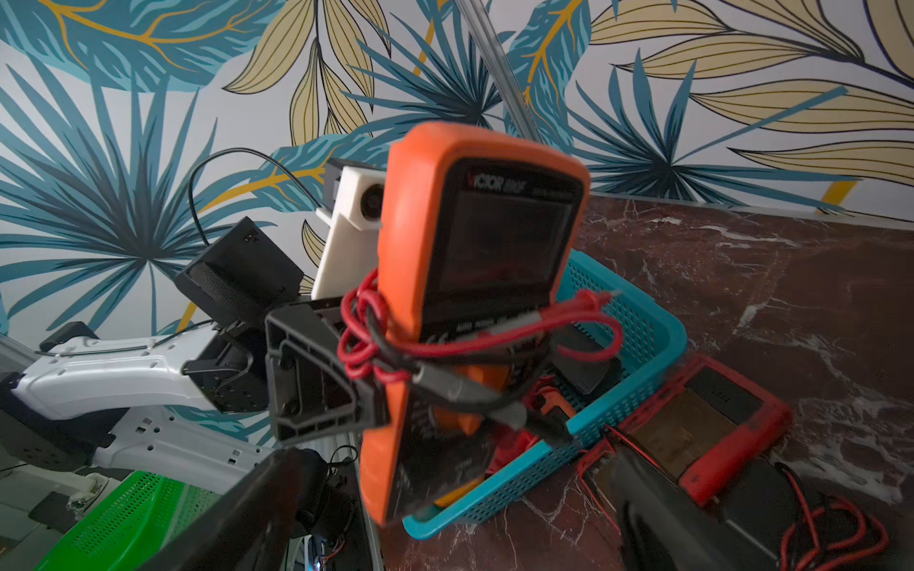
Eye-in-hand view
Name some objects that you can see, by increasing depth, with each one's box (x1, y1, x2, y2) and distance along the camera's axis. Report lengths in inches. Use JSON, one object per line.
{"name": "red multimeter", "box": [619, 355, 792, 507], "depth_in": 12.2}
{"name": "red multimeter", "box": [577, 439, 618, 530], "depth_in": 13.1}
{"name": "blue plastic basket", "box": [404, 250, 687, 539], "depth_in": 13.9}

